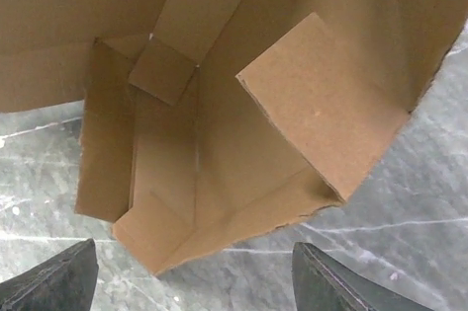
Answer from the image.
Check whether the end effector's approach axis comes within 1 inch of the cardboard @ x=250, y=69. Reply YES or NO.
NO

Please estimate how far the cardboard lies ahead of the gripper tips along its pointing axis.
2 inches forward.

